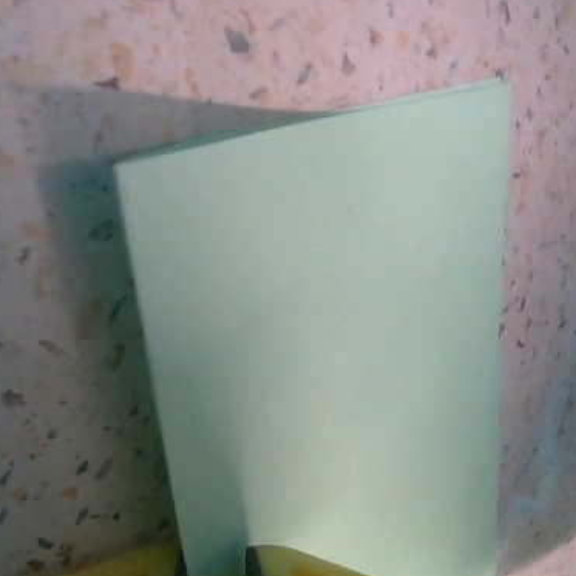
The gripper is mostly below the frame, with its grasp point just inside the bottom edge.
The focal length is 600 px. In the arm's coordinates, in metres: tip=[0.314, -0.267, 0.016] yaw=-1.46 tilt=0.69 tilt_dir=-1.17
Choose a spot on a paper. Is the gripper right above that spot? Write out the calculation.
Paper: at (315, 258)
Spot straight below the gripper: (200, 556)
Offset right in the image ≈ 0.023 m
Offset up in the image ≈ 0.046 m
Image right, in the arm's axes = (cos(yaw), sin(yaw)) = (cos(-1.46), sin(-1.46)) = (0.111, -0.994)
Image up, in the arm's axes = (-sin(yaw), cos(yaw)) = (0.994, 0.111)
Move = offset right · image right + offset up · image up = 0.023 · (0.111, -0.994) + 0.046 · (0.994, 0.111) = (0.048, -0.018) m
Target = tip + move = (0.314, -0.267) + (0.048, -0.018) = (0.362, -0.285) m
Distance to move = √(0.048² + (-0.018)²) = 0.051 m
Lined up (within 0.02 m)? 0.051 ≥ 0.02, so no
